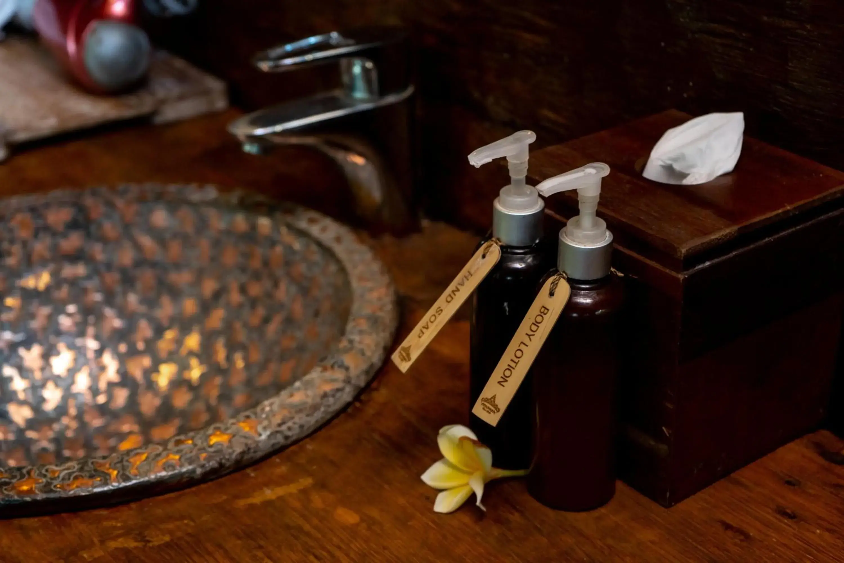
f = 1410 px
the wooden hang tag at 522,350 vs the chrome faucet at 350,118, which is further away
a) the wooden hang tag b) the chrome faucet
b

